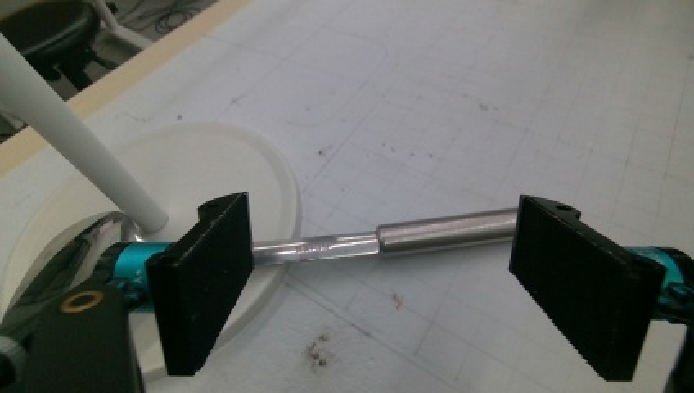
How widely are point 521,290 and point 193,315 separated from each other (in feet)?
0.655

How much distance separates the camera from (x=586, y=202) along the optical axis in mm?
245

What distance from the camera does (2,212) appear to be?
298 mm

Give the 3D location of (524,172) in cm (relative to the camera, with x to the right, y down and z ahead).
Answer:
(13.3, -1.8, 26.5)

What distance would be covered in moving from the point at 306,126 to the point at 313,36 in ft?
0.494

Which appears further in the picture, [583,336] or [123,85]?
[123,85]

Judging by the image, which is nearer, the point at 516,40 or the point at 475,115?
the point at 475,115

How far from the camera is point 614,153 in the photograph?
0.267 meters

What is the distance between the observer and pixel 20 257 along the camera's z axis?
0.831 ft

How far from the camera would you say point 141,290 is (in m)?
0.075

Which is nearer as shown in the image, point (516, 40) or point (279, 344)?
point (279, 344)

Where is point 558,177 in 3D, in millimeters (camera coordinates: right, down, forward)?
(155, -14, 259)

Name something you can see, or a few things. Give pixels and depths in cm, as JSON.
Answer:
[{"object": "handle", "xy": [446, 230], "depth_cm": 22.7}]

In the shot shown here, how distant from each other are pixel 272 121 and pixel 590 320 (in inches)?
11.66

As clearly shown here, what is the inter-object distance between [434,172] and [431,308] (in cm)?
10.6

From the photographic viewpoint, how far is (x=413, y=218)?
0.827ft

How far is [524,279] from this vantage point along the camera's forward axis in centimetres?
9.8

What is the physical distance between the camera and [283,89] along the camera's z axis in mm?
356
